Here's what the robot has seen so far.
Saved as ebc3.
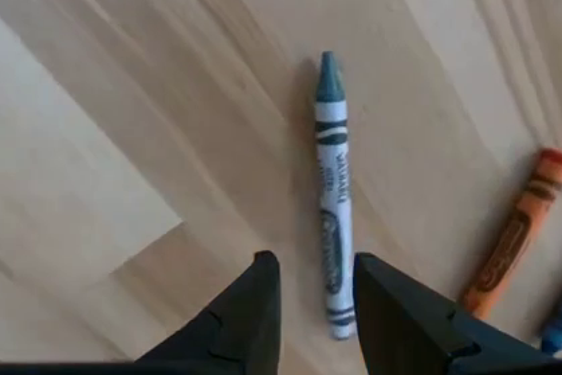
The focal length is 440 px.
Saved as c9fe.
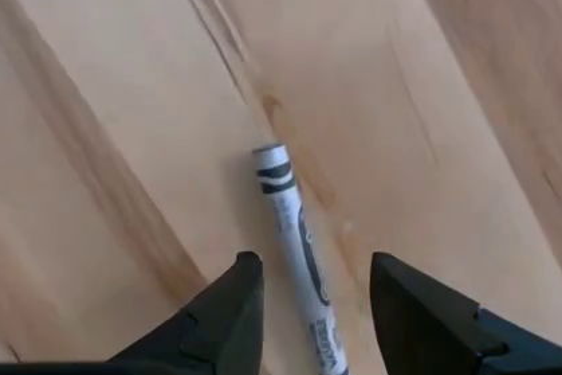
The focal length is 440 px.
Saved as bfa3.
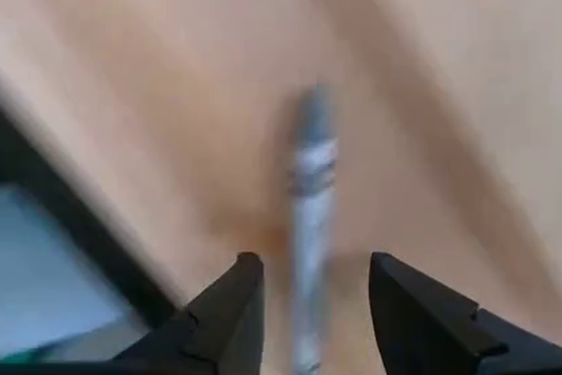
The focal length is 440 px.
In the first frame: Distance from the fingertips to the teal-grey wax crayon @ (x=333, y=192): 3 cm.
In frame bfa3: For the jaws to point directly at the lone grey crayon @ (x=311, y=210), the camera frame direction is up.
